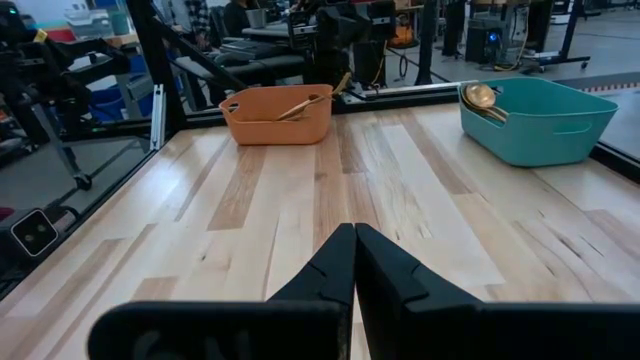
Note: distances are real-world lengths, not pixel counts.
The straight-line distance between pixel (123,112) and pixel (427,181) is 2416mm.
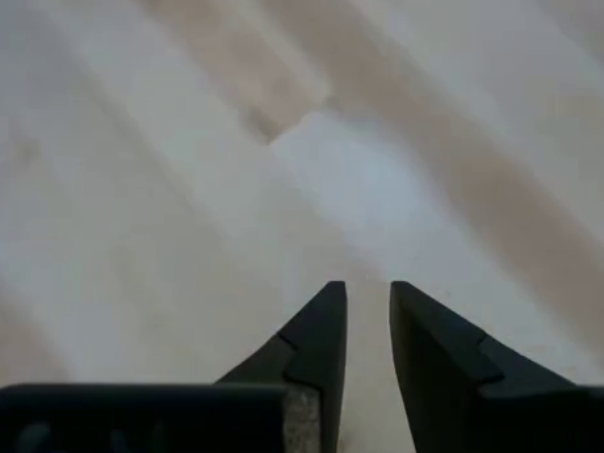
The straight-line distance between pixel (208,378) and pixel (516,246) is 152mm.
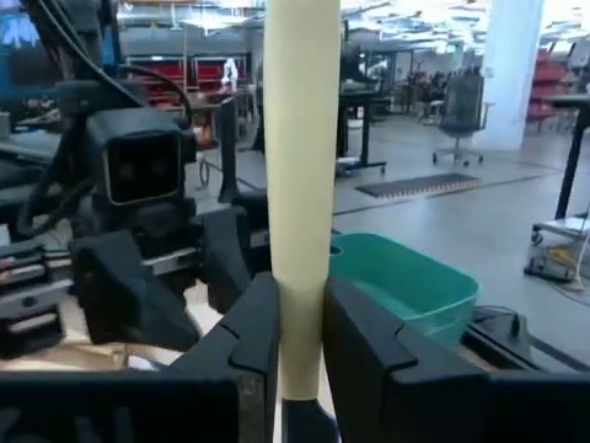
The straight-line distance between pixel (386,156) and pixel (17,90) is 4880mm.
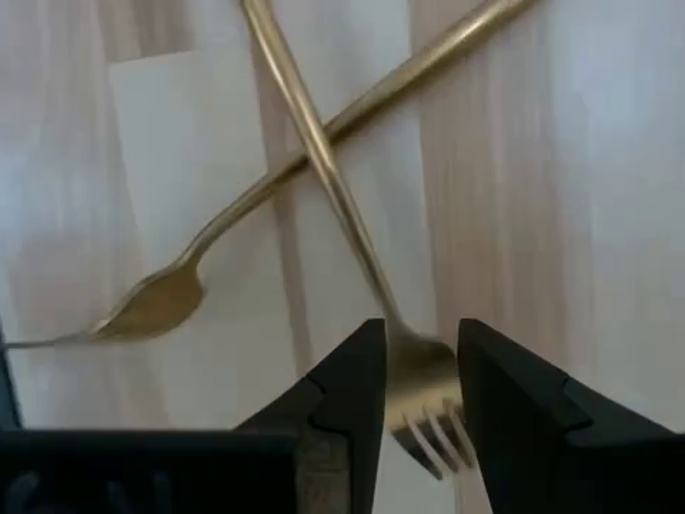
The straight-line distance between pixel (366,99) and pixel (554,327) is 82mm.
